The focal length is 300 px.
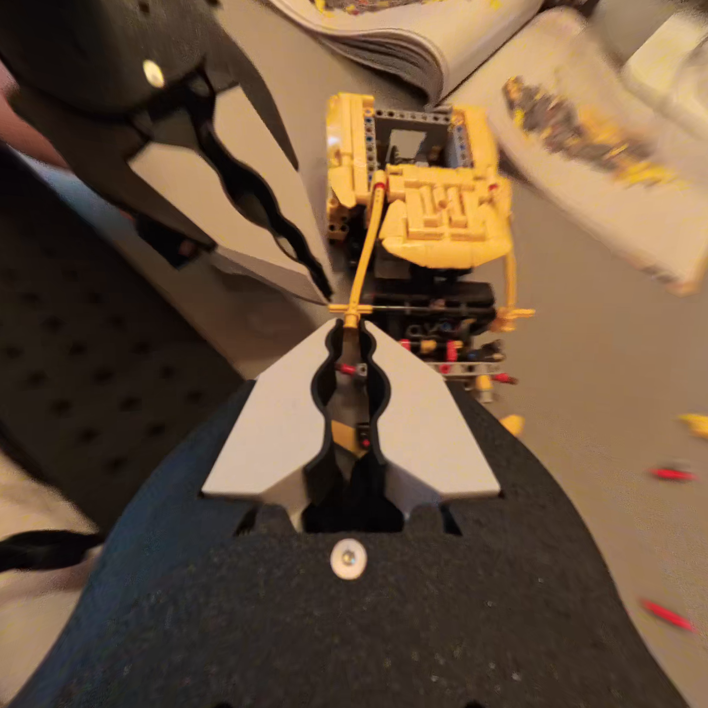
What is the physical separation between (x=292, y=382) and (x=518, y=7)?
16.35 inches

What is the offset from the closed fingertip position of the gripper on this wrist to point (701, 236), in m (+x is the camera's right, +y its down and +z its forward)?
(0.306, -0.088, 0.108)

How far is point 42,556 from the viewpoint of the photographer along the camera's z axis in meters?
0.130

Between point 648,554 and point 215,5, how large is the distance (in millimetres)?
545

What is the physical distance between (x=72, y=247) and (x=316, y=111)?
213mm

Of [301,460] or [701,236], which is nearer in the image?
[301,460]

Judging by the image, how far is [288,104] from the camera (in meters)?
0.254

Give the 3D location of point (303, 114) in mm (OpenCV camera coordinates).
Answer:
(-43, -204, 252)

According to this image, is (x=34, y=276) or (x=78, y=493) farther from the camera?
(x=34, y=276)

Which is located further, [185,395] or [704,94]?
[704,94]

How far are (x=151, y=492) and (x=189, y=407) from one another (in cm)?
10.8

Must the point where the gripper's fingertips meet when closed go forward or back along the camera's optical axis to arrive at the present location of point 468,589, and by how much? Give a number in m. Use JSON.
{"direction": "back", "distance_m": 0.106}

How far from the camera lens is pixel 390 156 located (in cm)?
22.1

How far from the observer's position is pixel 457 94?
26.1 centimetres

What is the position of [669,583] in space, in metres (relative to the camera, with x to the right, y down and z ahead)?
(0.187, 0.136, 0.176)

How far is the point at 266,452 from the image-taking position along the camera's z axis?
7.2 cm

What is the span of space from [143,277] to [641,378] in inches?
13.94

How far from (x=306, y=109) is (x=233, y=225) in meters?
0.192

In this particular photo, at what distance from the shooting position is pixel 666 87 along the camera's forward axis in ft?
1.028

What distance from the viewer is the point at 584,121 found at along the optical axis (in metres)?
0.280

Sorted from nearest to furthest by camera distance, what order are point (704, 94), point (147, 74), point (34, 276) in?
1. point (147, 74)
2. point (34, 276)
3. point (704, 94)

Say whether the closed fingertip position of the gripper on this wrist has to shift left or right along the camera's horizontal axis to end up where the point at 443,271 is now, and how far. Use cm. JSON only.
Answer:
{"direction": "right", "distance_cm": 5.2}

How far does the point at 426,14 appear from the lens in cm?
24.7

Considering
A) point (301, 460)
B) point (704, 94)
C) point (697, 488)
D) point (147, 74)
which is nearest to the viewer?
point (301, 460)

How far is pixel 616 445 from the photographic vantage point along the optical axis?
19.8 cm

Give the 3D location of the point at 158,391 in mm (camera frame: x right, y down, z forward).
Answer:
(-107, 21, 162)

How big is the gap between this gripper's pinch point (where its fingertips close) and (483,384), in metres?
0.084
